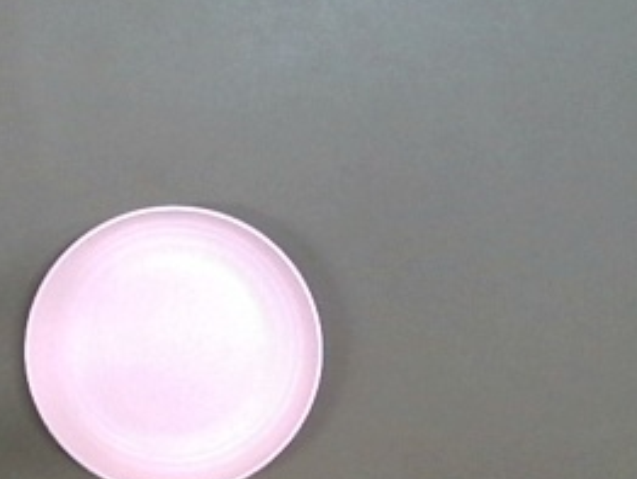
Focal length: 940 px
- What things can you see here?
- I can see a round pink plate on a plain grey surface.
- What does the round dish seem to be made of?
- It looks like smooth plastic or glazed ceramic, though it's hard to be sure which.
- Can you measure the pink plate at column 176, row 348 to the surface at column 373, row 346?
- Approximately 13.5 centimeters.
- What depth would a depth sensor at the camera report for the surface at column 414, row 173?
- 64.5 centimeters from the camera.
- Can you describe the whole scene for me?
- A pale pink, round dish sits at the lower left on a plain grey surface, with its bottom edge cut off by the frame. It looks empty, and the rest of the surface is bare. Light makes the middle of the dish look almost white.
- What's the depth of the pink plate at column 176, row 348 in this frame?
- I'd say 62.8 centimeters.
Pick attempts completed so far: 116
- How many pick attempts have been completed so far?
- So far, 116 pick attempts have been completed.
